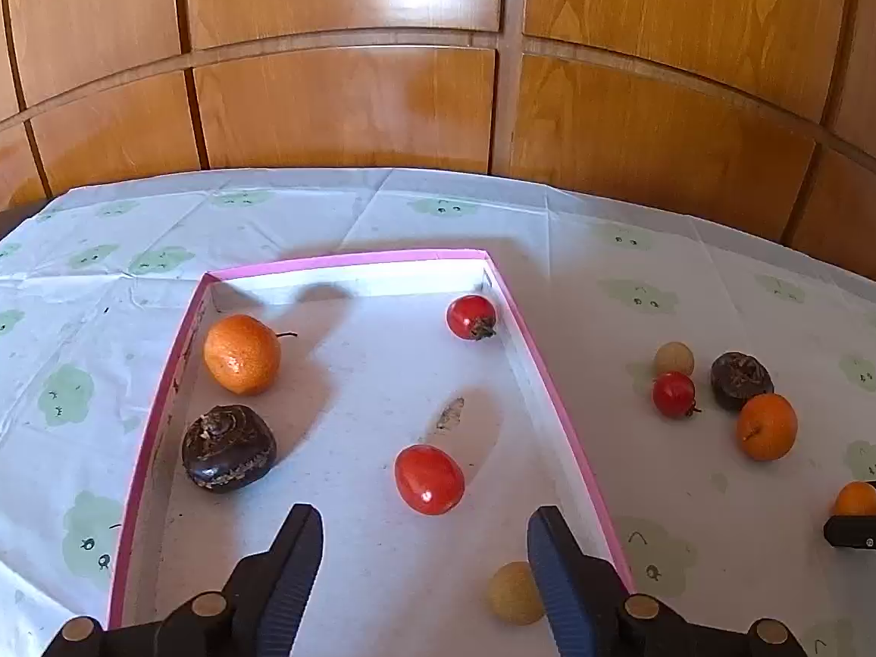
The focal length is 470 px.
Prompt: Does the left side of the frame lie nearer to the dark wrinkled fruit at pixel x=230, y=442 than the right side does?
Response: yes

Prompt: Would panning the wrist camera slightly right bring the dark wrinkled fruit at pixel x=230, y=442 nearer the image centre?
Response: no

